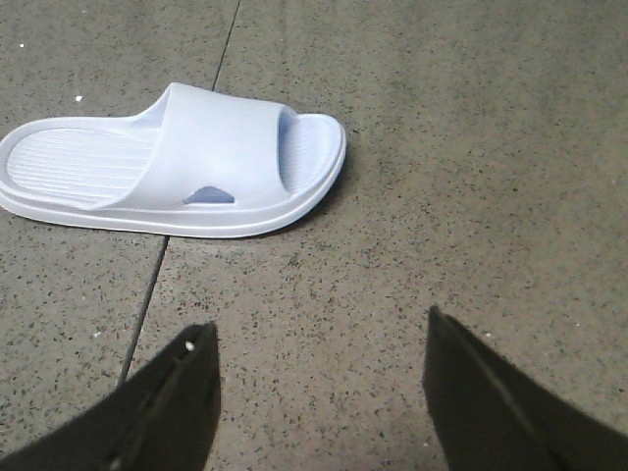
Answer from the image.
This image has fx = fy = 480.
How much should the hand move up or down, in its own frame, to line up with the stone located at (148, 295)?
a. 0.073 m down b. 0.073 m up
a. 0.073 m down
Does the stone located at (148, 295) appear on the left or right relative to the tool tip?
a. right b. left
b. left
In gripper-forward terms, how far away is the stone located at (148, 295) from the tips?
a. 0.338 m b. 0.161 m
b. 0.161 m
